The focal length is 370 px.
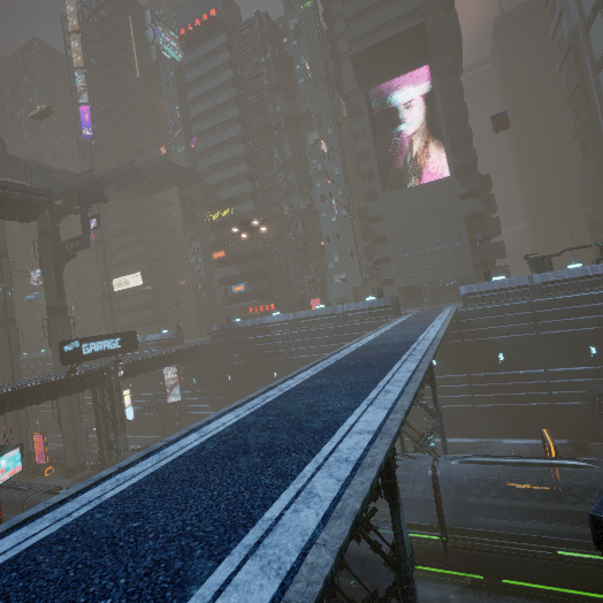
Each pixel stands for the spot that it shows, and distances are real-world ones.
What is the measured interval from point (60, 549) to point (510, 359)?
3657cm

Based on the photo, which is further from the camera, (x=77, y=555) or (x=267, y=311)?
(x=267, y=311)

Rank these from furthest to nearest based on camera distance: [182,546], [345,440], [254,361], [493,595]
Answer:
[254,361], [493,595], [345,440], [182,546]

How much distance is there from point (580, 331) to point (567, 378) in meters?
4.00

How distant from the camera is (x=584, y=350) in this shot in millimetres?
31827

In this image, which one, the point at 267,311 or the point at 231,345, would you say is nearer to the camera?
the point at 231,345

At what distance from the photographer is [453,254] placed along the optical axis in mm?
45362

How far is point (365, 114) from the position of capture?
48.6 metres

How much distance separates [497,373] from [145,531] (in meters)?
35.7

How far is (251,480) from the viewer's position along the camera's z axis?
5.57 metres

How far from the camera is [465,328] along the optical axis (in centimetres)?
3517

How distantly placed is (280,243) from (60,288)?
29811 mm

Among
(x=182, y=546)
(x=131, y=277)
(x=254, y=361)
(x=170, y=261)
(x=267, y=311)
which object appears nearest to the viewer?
(x=182, y=546)

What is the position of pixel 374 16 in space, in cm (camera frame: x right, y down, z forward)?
(897, -3540, 4448)

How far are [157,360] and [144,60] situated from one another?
63.3 metres

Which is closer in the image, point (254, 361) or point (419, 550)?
point (419, 550)

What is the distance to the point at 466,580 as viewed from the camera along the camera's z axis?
67.1 feet

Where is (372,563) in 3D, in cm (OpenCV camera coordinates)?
(299, 1118, 1652)

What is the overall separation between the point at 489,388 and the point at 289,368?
20297 millimetres

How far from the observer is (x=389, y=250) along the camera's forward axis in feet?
158

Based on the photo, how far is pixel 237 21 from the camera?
195 feet

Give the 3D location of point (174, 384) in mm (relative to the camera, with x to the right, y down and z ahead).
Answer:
(-17569, 11297, 50358)

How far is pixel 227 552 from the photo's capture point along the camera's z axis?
3.96 meters
